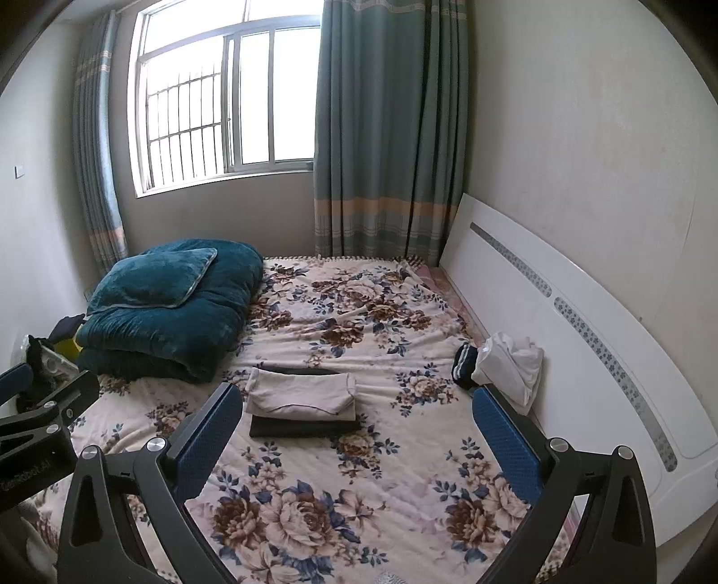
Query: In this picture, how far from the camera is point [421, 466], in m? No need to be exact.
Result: Looks like 0.66 meters.
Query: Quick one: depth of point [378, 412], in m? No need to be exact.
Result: Depth: 0.80 meters.
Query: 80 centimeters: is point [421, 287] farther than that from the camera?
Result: yep
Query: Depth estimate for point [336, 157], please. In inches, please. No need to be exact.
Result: It's about 54 inches away.
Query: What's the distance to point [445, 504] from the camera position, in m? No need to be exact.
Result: Estimated at 0.56 meters.
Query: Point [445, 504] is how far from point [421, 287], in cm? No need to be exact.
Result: About 99 centimeters.
